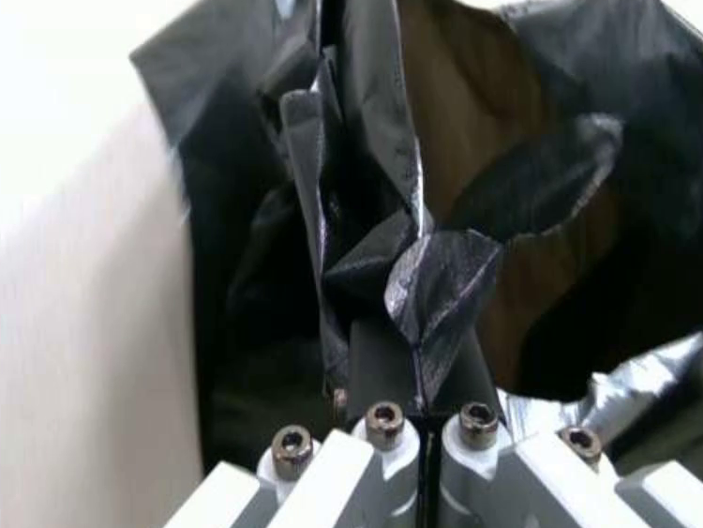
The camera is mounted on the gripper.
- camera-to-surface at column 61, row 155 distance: 32.8 centimeters.
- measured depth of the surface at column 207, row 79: 33.4 centimeters.
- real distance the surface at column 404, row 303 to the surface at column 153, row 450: 31.0 centimeters.
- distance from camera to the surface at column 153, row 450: 36.5 centimeters.
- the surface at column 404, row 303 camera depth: 13.1 centimeters.
